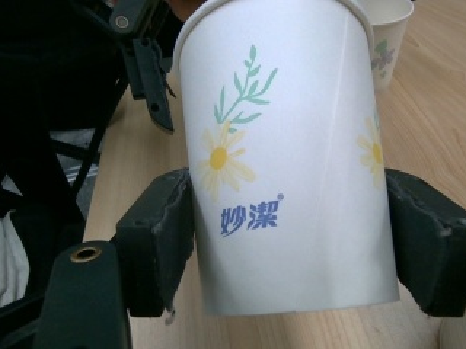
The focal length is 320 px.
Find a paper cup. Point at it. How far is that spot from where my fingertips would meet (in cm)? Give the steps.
Where the fingertips would meet: pixel (283, 198), depth ≈ 11.2 cm
Paper cup: pixel (296, 256), depth ≈ 6.9 cm
Ahead = object depth - fingertip depth = 6.9 - 11.2 = -4.3 cm
Right of the fingertips ≈ -0.1 cm
Down from the fingertips ≈ 1.0 cm
Distance = sqrt(ahead^2 + right^2 + down^2) = sqrt((-4.3)^2 + (-0.1)^2 + 1.0^2) = 4.4 cm
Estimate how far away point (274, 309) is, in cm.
6.9
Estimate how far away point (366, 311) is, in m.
0.20
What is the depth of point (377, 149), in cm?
8.1
